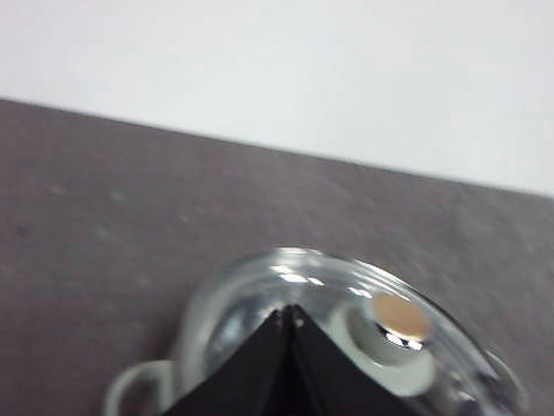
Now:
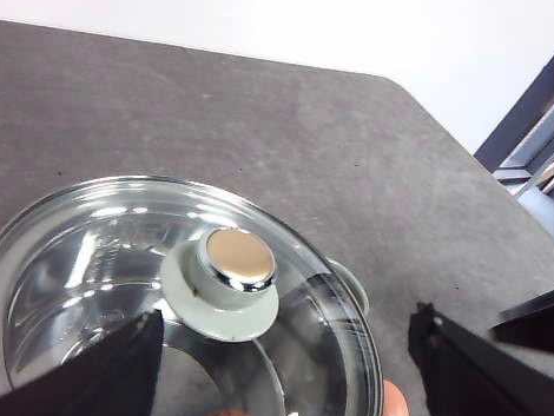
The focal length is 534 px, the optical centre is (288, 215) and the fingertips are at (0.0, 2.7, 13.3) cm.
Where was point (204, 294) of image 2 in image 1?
[366, 347]
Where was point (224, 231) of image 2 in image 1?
[388, 296]
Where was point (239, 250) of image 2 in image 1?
[400, 312]
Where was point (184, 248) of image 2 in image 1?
[351, 307]
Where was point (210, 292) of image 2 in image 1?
[371, 345]
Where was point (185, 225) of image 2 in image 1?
[349, 299]
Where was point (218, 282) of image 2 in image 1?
[379, 334]
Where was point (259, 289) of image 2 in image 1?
[416, 349]
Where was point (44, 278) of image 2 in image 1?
[238, 327]
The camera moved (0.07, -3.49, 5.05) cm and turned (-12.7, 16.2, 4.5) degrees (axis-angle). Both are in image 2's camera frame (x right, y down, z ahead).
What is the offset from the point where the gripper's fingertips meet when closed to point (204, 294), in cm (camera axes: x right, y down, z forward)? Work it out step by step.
Match in image 1: (366, 347)
Lens distortion: small
Corrected for the turn = (366, 347) rotated by (12.7, -16.2, -4.5) degrees = (219, 225)
Disparity in y = 225 - 294 = -69 px
Pixels from centre = 225 - 215 = 10 px
Depth = (focal length × move down - pixels from centre × move ahead) / disparity = (534 × (-3.49) - 10 × 5.05) / (-69) = (-1863.66 - 50.5) / (-69) = -1914.16 / (-69) = 27.7 cm
Right of the camera = (x - centre x) × depth / focal length = (204 - 288) × 27.7 / 534 = -4.4 cm
Down from the camera = (y - centre y) × depth / focal length = (294 - 215) × 27.7 / 534 = 4.1 cm
Offset = (right, down, depth) - fingertips = (-4.4, 4.1, 27.7) - (0.0, 2.7, 13.3) = (-4.4, 1.4, 14.4) cm
Between the fingers? no
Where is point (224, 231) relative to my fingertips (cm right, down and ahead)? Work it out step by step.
Match in image 1: (388, 296)
Lens distortion: small
Corrected for the turn = (388, 296) rotated by (12.7, -16.2, -4.5) degrees = (236, 174)
Disparity in y = 174 - 231 = -57 px
Pixels from centre = 174 - 215 = -41 px
Depth = (focal length × move down - pixels from centre × move ahead) / disparity = (534 × (-3.49) - (-41) × 5.05) / (-57) = (-1863.66 - (-207.05)) / (-57) = -1656.61 / (-57) = 29.1 cm
Right of the camera = (x - centre x) × depth / focal length = (224 - 288) × 29.1 / 534 = -3.5 cm
Down from the camera = (y - centre y) × depth / focal length = (231 - 215) × 29.1 / 534 = 0.9 cm
Offset = (right, down, depth) - fingertips = (-3.5, 0.9, 29.1) - (0.0, 2.7, 13.3) = (-3.5, -1.8, 15.8) cm
Between the fingers? no
